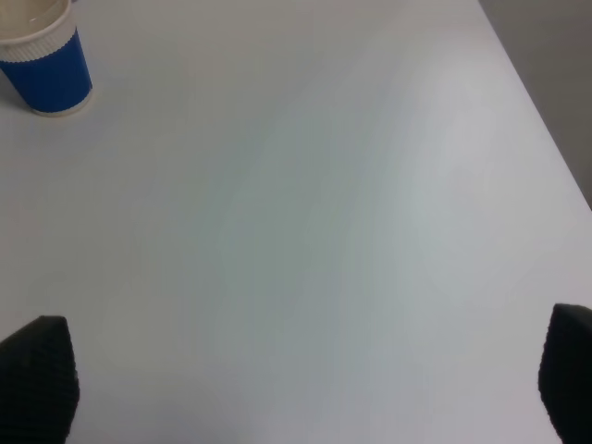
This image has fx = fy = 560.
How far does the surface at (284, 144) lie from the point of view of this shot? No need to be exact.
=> I'd say 45 centimeters.
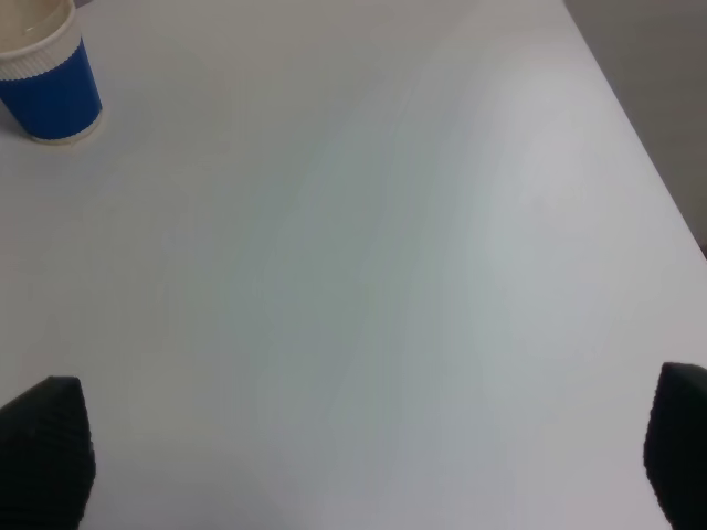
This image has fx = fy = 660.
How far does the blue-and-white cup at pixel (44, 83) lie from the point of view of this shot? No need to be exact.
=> I'd say 43 centimeters.
